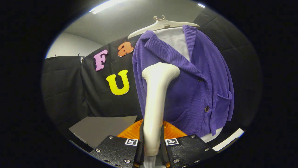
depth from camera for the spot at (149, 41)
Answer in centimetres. ~21.6 cm
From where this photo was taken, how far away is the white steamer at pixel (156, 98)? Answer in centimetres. ~12.4 cm
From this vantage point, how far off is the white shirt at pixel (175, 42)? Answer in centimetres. ~22.9 cm
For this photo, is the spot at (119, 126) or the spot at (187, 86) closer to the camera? the spot at (187, 86)
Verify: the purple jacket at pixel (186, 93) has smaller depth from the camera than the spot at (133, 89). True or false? true
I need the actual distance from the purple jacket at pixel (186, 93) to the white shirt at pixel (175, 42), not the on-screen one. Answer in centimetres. ~21.7 cm
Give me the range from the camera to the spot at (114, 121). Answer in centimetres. ~35.8 cm
